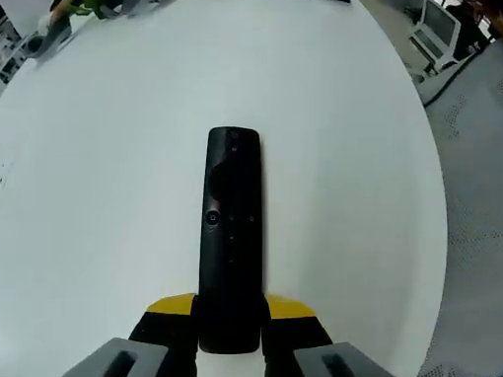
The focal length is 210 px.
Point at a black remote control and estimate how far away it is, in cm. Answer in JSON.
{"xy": [231, 300], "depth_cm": 10.0}
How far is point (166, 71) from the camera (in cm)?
19.3
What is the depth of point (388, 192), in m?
0.14
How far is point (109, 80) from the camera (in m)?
0.20
